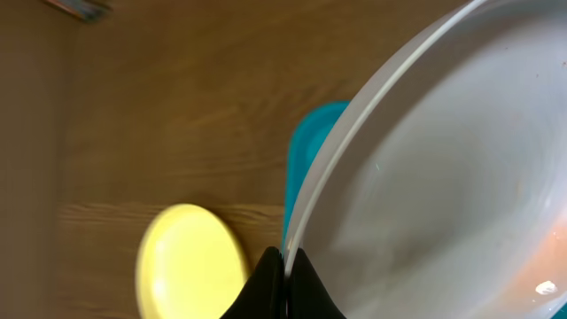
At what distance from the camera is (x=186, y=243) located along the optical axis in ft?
1.25

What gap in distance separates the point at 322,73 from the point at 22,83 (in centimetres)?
60.4

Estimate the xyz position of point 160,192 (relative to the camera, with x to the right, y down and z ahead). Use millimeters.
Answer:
(-188, 49, 434)

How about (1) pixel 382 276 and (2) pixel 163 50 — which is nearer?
(1) pixel 382 276

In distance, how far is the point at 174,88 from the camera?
44.7 centimetres

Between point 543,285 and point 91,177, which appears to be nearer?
point 543,285

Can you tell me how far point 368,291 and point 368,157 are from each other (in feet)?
0.20

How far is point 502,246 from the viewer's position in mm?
138

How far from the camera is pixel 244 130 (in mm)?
356

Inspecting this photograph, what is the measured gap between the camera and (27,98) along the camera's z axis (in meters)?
0.56

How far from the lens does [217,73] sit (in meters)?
0.40

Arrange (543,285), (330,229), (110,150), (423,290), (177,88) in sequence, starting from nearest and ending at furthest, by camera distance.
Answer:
(330,229) → (423,290) → (543,285) → (177,88) → (110,150)

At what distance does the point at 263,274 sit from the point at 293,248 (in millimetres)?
13

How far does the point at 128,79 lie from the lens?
529mm

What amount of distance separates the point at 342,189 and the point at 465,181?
0.176 ft

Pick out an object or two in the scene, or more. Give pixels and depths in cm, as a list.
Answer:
- white plate (443, 177): 10.7 cm
- yellow plate (191, 260): 37.2 cm

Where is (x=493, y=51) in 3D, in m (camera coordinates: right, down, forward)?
(0.070, -0.036, 0.095)

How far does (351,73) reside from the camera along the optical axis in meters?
0.29
